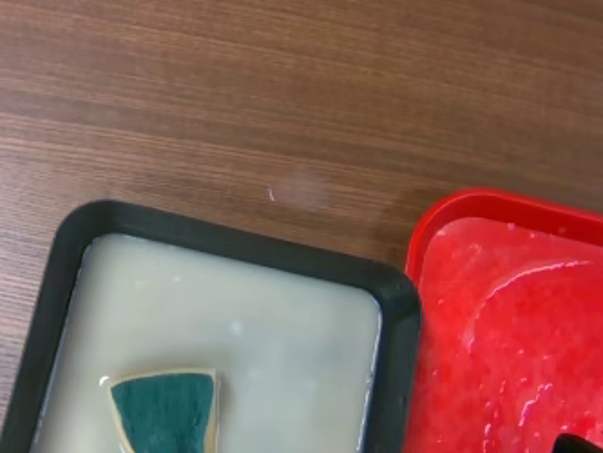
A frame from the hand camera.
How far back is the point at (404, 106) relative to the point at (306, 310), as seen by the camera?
5.0 centimeters

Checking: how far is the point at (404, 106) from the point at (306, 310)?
14.5 centimeters

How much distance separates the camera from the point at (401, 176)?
36.4 centimeters

